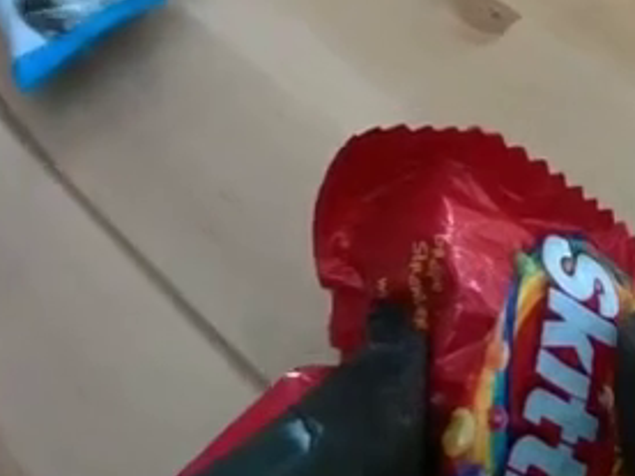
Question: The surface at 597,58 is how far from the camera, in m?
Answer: about 0.138 m

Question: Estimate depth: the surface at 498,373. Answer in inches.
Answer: about 3.6 in

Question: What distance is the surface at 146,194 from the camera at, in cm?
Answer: about 14.8 cm

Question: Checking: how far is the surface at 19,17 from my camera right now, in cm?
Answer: about 16.5 cm

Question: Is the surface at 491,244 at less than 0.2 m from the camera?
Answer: yes

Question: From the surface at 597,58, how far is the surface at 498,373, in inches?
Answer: about 3.0 in

